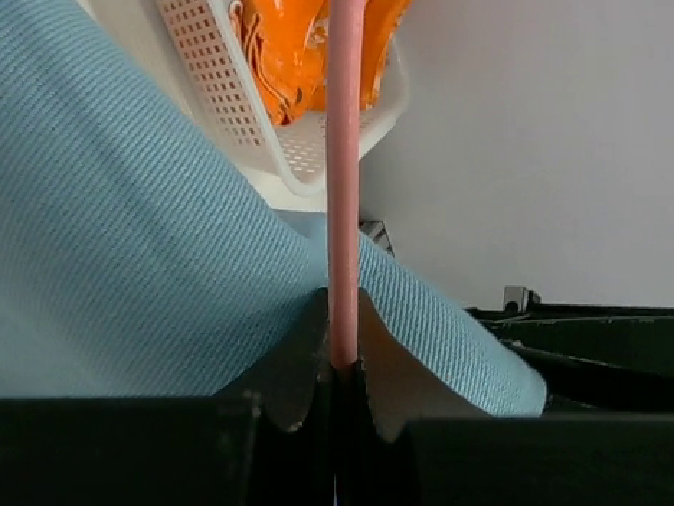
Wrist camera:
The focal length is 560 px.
- Camera-to-point (284, 22) range? Answer in centimetres. A rough figure will do.
- ~56 cm.
- Need depth of point (650, 329) from the camera. Answer in centimetres. A rough figure will do.
- ~18 cm.
- Point (352, 146) is how far from the camera? Answer in centimetres. A rough figure will do.
- ~9 cm.
- If I'm looking through this camera, how far away is point (275, 32)? Answer in centimetres. A rough figure will do.
- ~55 cm.
- I want to know how far point (468, 18) is from the camera. Answer in centimetres. A rough figure will do.
- ~59 cm.
- i need the depth for point (190, 26)
Answer in centimetres. A rough figure will do.
- ~46 cm.
- If you measured straight from point (352, 146) to point (284, 22) with a ruler, what would you get? Answer in centimetres. A rough figure will do.
- ~52 cm.
- How far off is point (166, 248) from whoever took this picture? Answer in centimetres. A rough figure will do.
- ~12 cm.
